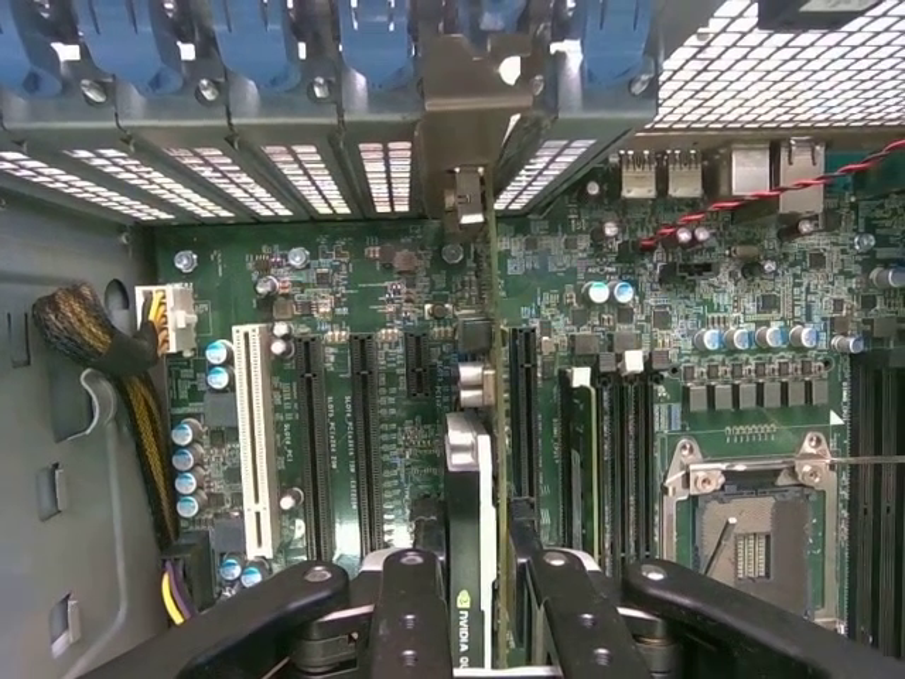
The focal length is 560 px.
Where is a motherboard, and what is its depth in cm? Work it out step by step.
Position in the image: (673, 371)
Endpoints: (167, 363), (852, 401)
Apparent size = √((852 − 167)² + (401 − 363)²) = 686 px
True size ≈ 27.8 cm
Depth = focal length × true size ÷ apparent size = 560 × 27.8 ÷ 686 = 22.7 cm
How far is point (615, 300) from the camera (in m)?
0.221
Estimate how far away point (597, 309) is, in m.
0.221
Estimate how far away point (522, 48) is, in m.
0.104
